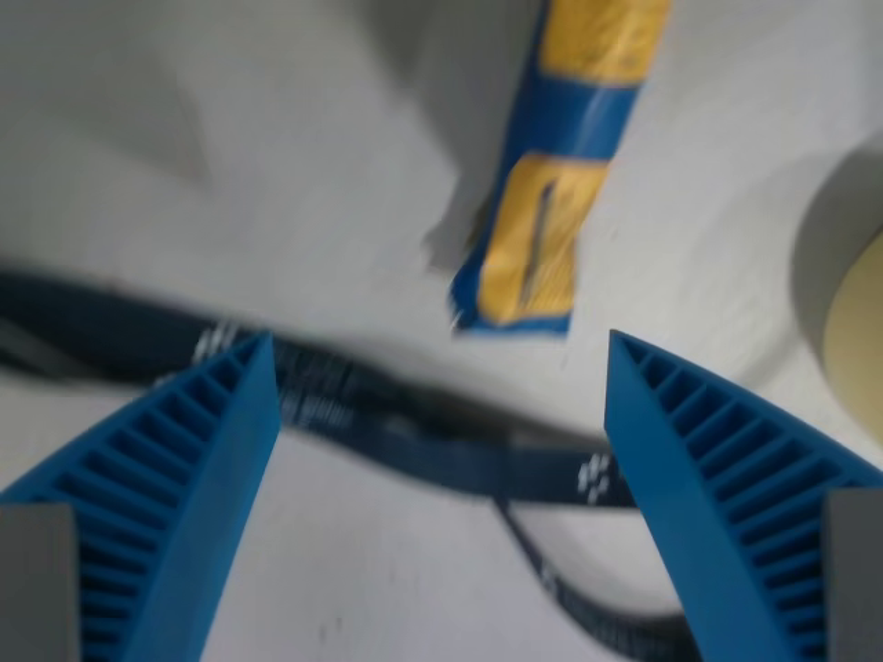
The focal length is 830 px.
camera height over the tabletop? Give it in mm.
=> around 262 mm
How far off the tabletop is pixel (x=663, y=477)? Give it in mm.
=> around 151 mm
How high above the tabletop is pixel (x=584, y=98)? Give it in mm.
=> around 35 mm
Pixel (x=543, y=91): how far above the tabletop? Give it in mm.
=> around 29 mm
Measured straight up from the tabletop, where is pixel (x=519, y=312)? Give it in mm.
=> around 30 mm
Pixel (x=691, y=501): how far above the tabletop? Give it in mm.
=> around 162 mm
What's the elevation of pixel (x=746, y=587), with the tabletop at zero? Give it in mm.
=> around 180 mm
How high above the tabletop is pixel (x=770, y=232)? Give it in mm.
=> around 0 mm
